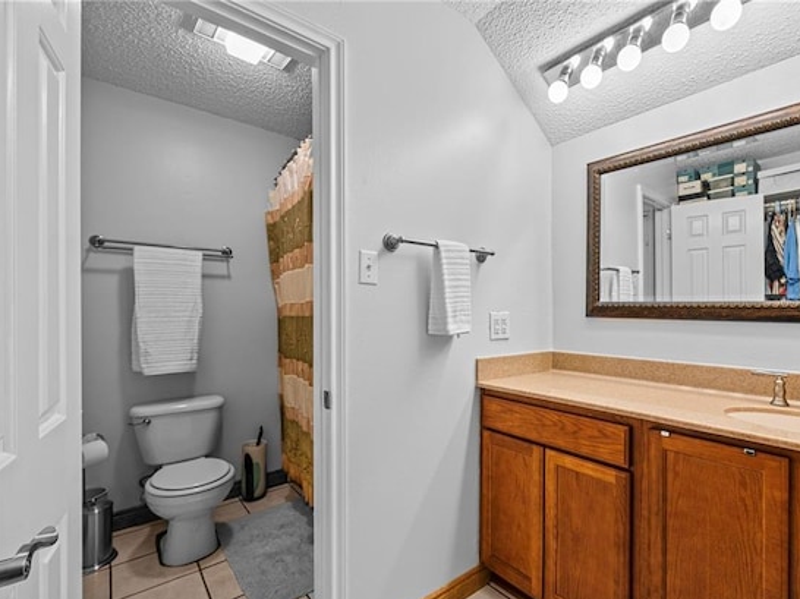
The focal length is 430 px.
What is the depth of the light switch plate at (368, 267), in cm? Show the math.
Edges: (368, 250), (368, 285)
Physical size ≈ 11.7 cm
Size in pixels = 285 - 250 = 35 px
Distance = focal length × physical size / size in pixels = 430 × 11.7 / 35 = 143.7 cm
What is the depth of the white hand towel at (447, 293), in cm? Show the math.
Edges: (450, 241), (449, 335)
Physical size ≈ 34.9 cm
Size in pixels = √((450 - 449)² + (335 - 241)²) = 94 px
Distance = focal length × physical size / size in pixels = 430 × 34.9 / 94 = 159.6 cm
